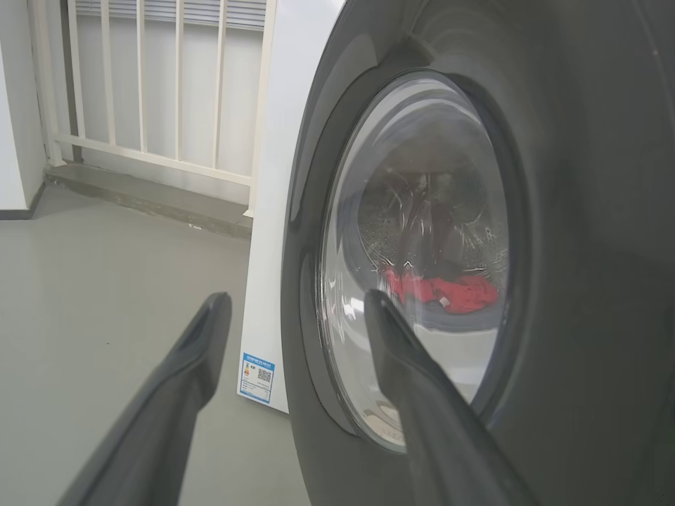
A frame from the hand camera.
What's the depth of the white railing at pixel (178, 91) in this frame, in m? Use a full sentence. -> The white railing at pixel (178, 91) sits 1.15 m from the camera.
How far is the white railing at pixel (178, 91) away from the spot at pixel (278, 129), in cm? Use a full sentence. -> The real-world distance between the white railing at pixel (178, 91) and the spot at pixel (278, 129) is approximately 95 cm.
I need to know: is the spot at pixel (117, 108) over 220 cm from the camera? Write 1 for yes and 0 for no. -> 0
